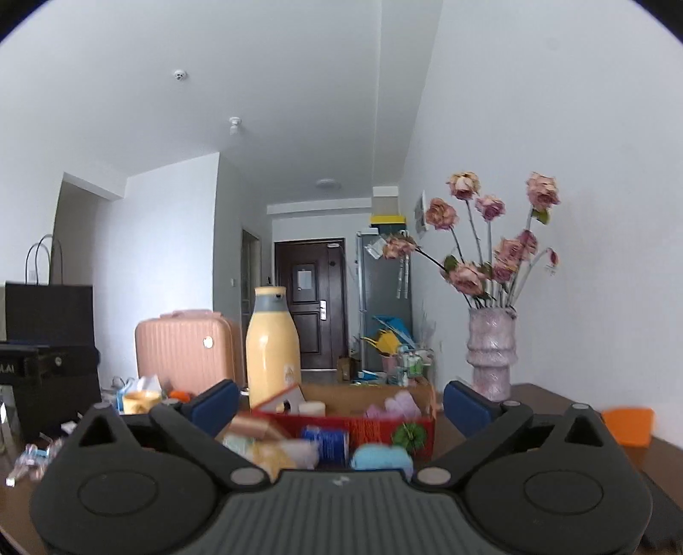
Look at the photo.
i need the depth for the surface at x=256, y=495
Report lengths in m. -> 0.05
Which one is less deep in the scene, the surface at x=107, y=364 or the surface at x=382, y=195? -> surface at x=107, y=364
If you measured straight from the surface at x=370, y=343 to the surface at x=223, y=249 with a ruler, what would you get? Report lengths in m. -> 1.90
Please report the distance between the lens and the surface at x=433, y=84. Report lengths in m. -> 1.64
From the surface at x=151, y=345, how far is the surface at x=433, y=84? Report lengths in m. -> 2.11
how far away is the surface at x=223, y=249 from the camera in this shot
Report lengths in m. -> 3.27
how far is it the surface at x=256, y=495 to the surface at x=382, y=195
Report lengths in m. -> 4.30
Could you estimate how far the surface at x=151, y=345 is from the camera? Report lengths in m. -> 0.77
